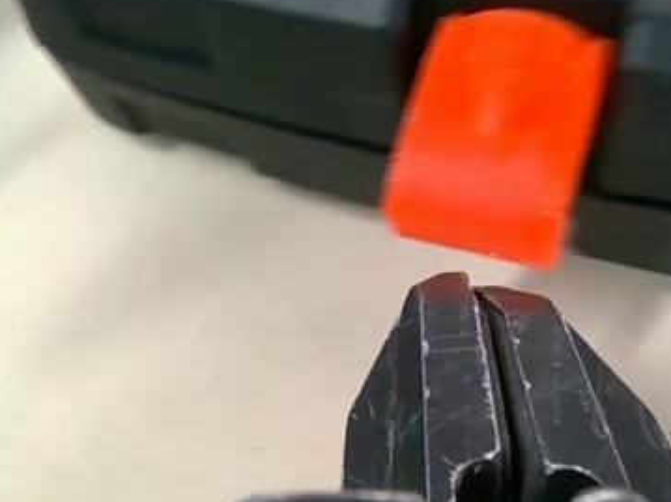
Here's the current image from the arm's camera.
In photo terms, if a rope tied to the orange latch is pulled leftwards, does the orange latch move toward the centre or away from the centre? toward the centre
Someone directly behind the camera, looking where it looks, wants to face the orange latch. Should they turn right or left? right
